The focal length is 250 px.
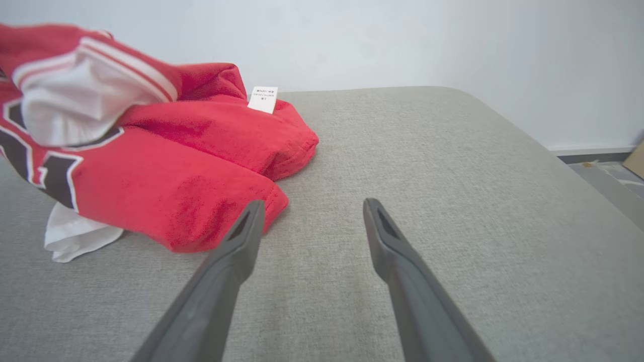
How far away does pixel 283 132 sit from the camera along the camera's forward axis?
0.756ft

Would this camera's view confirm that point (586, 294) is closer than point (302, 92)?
Yes

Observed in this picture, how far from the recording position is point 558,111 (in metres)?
0.67

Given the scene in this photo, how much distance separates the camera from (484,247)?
0.20 metres

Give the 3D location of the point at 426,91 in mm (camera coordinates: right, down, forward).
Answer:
(185, -195, 437)

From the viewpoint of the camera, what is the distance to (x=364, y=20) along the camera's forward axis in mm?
510

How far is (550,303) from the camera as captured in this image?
6.54 inches

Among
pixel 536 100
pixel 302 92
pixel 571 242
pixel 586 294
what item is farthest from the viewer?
pixel 536 100

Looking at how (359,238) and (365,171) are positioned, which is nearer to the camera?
(359,238)

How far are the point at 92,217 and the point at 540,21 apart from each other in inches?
33.15

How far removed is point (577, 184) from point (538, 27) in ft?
1.67

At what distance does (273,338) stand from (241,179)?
0.12m

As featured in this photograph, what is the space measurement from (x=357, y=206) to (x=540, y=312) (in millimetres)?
150

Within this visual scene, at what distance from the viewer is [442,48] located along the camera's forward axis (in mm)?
552

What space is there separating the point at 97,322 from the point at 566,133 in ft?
3.58

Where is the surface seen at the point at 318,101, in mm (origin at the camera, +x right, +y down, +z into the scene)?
(-7, -157, 391)

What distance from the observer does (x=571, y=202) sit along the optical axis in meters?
0.23

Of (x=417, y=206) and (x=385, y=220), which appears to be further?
(x=417, y=206)

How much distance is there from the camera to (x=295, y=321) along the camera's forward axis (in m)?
0.16

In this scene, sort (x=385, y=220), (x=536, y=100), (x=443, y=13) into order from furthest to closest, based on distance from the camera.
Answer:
(x=536, y=100), (x=443, y=13), (x=385, y=220)

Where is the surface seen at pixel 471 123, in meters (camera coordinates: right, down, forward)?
(0.207, -0.106, 0.340)

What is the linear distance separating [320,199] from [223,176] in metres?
0.09

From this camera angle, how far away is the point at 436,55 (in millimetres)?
561
